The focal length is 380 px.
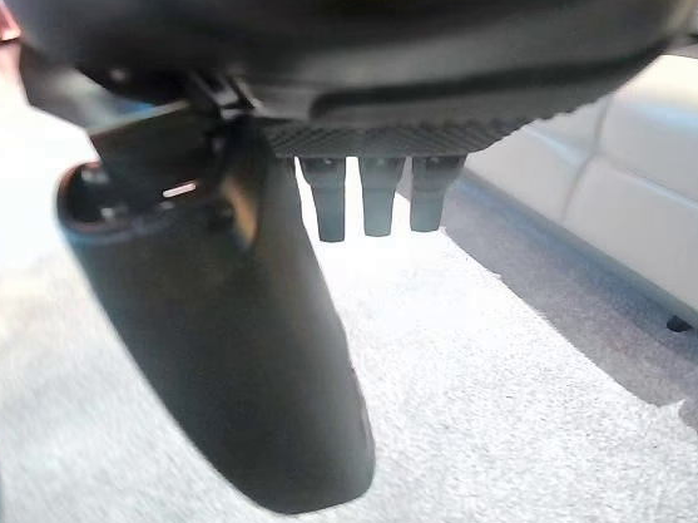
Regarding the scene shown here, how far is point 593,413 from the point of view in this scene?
20.33 inches

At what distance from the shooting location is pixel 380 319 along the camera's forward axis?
0.69 metres

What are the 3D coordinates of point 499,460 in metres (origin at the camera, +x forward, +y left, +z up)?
(0.479, -0.190, -0.251)

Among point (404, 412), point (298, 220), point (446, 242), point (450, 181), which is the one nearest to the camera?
point (298, 220)

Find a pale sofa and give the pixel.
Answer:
[647,197]

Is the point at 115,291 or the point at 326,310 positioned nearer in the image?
the point at 115,291

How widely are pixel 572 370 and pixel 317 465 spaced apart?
1.969ft

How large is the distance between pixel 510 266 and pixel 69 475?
81.1cm

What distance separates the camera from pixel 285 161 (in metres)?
0.07

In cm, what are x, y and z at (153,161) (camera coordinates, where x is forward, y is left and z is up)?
(5.7, 3.0, 1.5)

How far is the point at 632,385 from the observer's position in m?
0.54

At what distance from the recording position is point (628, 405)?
0.52 metres

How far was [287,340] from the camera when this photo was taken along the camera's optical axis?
0.07m

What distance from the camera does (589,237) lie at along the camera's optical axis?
0.63 m

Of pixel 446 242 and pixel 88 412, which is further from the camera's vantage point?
pixel 446 242

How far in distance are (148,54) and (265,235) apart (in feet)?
0.10

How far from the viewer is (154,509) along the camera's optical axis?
47.9 cm

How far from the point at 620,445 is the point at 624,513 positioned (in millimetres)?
83
